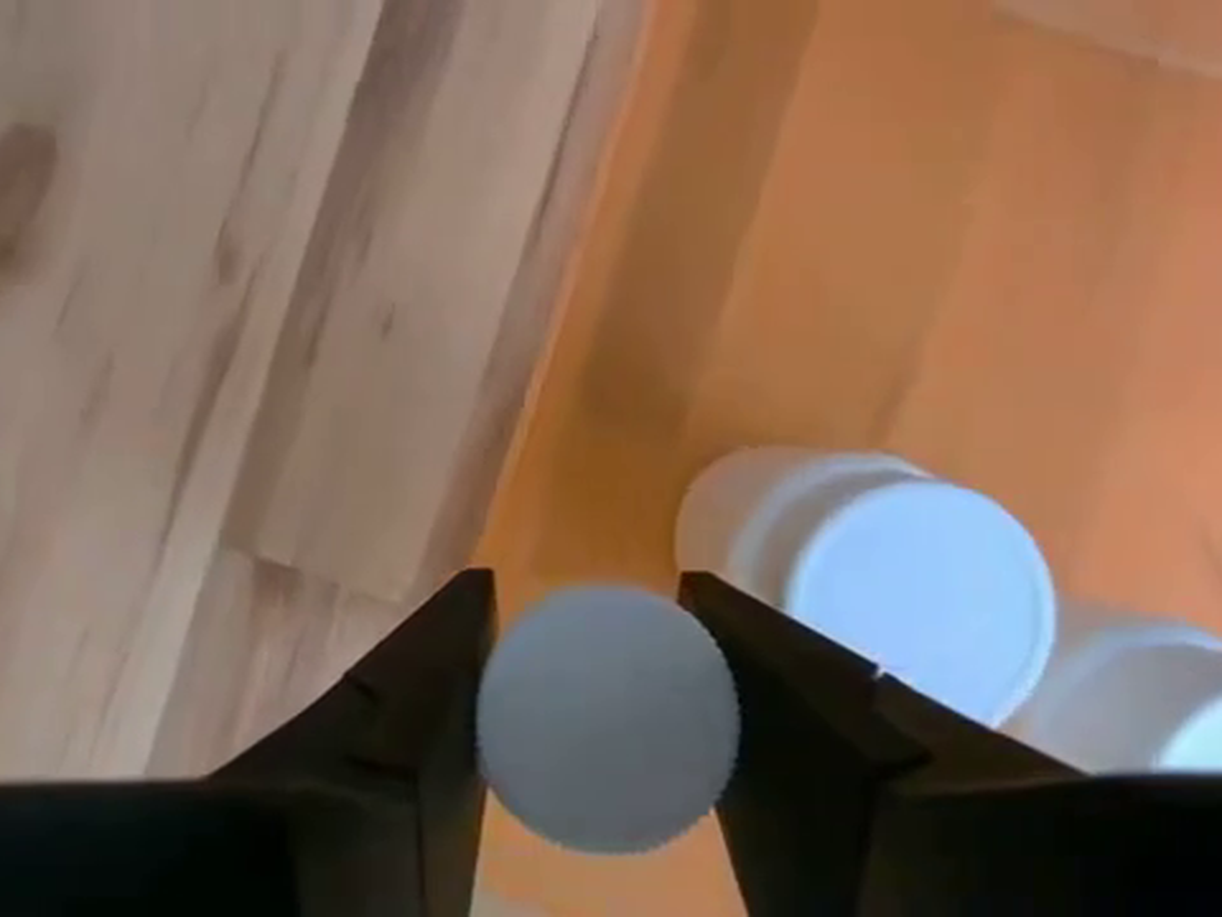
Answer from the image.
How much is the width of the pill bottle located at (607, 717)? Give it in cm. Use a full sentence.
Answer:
The width of the pill bottle located at (607, 717) is 2.5 cm.
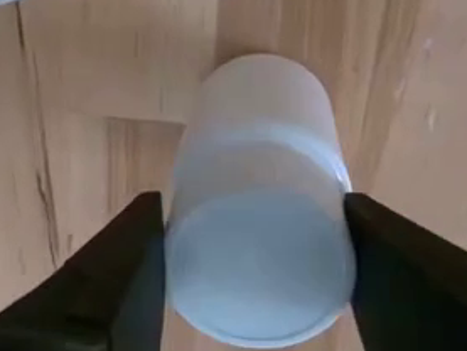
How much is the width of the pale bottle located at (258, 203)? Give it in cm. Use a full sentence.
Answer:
The width of the pale bottle located at (258, 203) is 3.0 cm.
